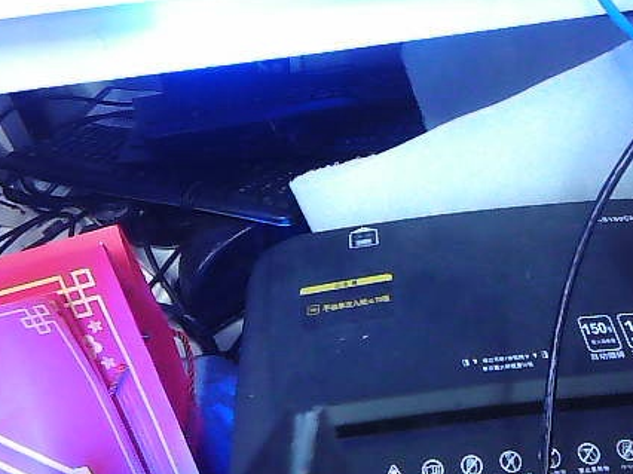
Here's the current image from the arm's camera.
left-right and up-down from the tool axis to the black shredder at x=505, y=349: right by 9.1 centimetres and down by 24.3 centimetres
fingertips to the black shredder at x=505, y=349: 35.1 centimetres
